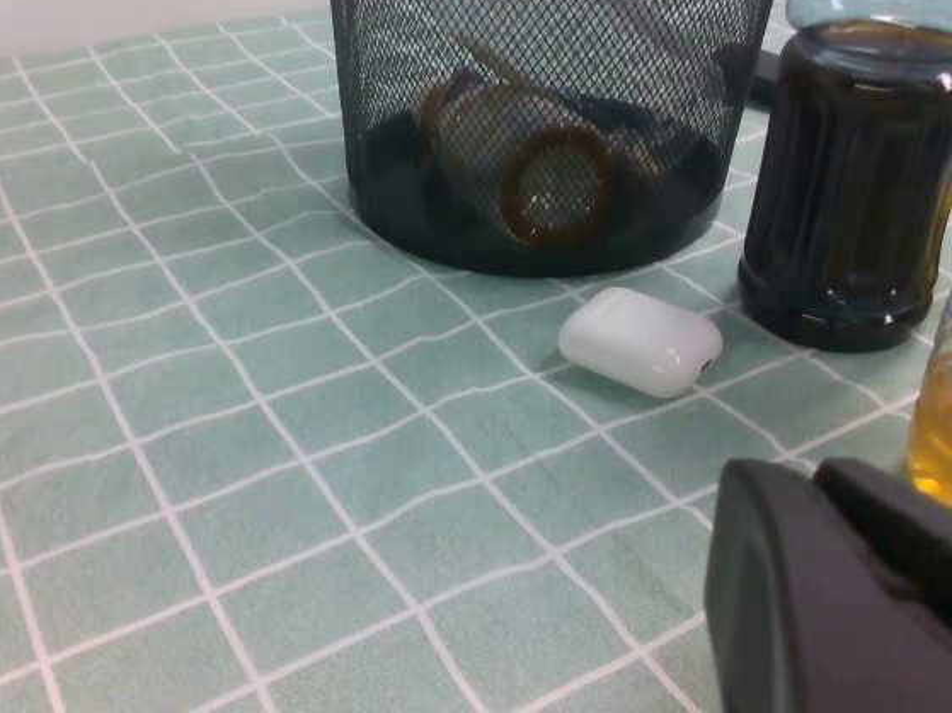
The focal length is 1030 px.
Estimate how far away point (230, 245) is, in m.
0.474
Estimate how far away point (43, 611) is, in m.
0.300
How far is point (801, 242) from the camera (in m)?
0.381
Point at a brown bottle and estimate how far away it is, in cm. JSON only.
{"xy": [852, 193], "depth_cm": 36.0}
